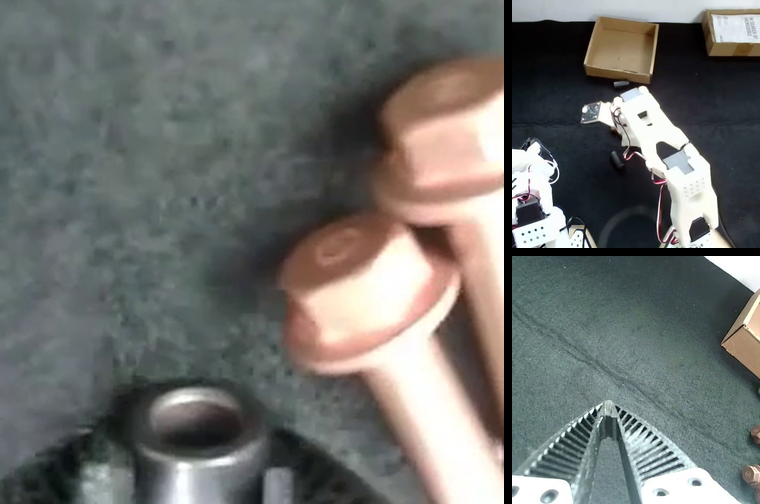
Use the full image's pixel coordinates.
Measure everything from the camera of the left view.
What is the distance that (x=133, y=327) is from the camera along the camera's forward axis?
0.133 m

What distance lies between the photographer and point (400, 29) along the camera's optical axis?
0.116 metres

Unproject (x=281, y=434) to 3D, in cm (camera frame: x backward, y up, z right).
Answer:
(-13.7, -2.9, 0.5)

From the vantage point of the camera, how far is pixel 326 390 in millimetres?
140

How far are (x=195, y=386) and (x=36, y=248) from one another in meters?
0.032

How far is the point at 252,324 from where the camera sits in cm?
13.4

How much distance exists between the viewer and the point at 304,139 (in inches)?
4.82

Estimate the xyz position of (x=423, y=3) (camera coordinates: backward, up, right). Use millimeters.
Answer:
(-114, 31, 21)

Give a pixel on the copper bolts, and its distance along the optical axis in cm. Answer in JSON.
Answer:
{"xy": [481, 136], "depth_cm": 11.0}

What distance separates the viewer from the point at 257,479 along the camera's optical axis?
121mm

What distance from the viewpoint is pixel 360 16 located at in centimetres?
11.4

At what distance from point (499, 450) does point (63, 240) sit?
0.076m

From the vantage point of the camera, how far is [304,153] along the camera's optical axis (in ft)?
0.405

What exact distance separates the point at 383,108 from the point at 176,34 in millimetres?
29

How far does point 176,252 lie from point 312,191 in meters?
0.021
